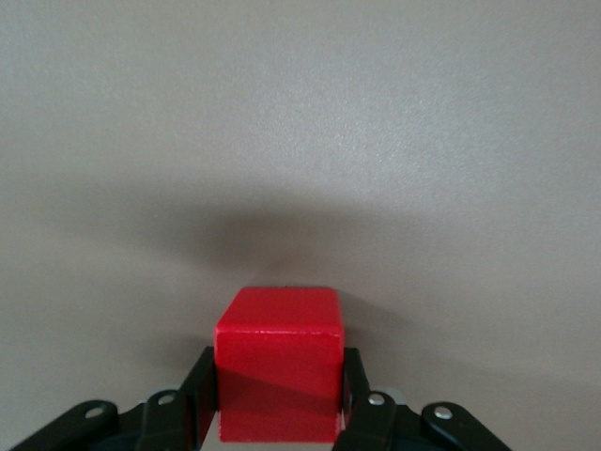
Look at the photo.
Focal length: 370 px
range the surface at [168, 74] to the surface at [307, 327]: 0.12 meters.
the surface at [453, 411] z-depth: 0.11 meters.
lens-to-red cube distance: 0.13 meters.
